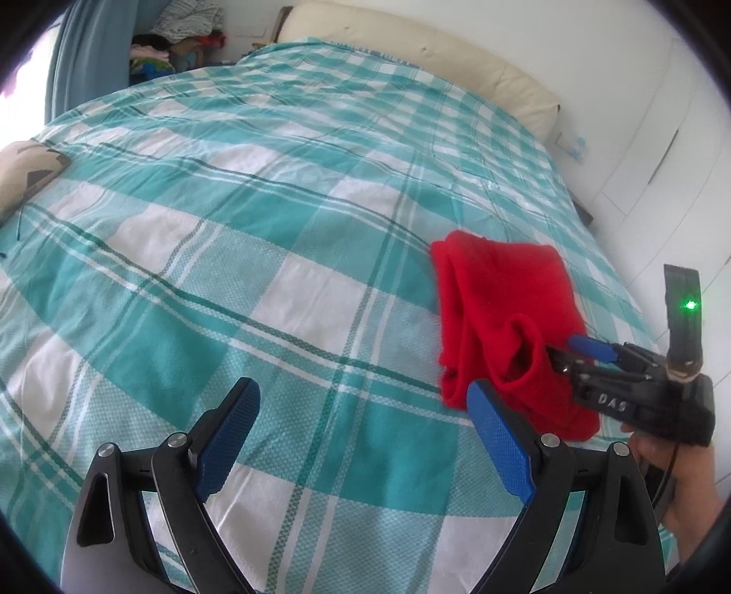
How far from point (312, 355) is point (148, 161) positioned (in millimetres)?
364

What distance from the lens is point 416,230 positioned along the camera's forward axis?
1.072 feet

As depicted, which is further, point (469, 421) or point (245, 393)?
point (469, 421)

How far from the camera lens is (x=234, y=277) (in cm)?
21.3

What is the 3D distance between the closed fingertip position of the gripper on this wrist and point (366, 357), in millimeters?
82

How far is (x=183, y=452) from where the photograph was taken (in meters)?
0.062

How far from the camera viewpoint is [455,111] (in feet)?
3.303

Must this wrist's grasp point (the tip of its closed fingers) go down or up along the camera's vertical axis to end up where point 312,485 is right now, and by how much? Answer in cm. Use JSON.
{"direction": "down", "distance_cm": 7.3}

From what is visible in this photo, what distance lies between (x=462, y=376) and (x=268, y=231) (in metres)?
0.209

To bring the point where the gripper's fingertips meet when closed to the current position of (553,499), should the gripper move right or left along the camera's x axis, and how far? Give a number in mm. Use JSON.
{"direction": "right", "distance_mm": 47}

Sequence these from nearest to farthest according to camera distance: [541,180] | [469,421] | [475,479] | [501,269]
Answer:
[475,479] < [469,421] < [501,269] < [541,180]

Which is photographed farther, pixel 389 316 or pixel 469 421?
pixel 389 316

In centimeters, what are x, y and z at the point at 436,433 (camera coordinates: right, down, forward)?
(5.3, 9.4, 18.4)

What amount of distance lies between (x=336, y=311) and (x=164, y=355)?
137 mm

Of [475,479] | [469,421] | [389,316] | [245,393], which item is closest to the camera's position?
[245,393]

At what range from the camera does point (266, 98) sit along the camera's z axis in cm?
55.2

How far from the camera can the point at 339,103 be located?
682mm

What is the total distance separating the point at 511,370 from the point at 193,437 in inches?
8.05

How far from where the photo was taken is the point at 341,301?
9.23 inches

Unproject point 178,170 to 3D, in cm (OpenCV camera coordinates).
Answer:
(-23.1, -16.8, 27.1)

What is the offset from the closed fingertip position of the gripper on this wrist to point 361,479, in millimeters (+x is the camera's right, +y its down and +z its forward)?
(-1, 74, 22)

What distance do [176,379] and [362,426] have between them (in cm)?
12.7

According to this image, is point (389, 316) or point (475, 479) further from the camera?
point (389, 316)

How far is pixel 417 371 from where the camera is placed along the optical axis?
0.216 meters

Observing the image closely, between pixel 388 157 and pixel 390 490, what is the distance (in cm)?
49.8

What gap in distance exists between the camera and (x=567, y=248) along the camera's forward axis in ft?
1.636

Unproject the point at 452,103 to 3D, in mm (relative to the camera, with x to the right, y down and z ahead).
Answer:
(415, -920, 1015)
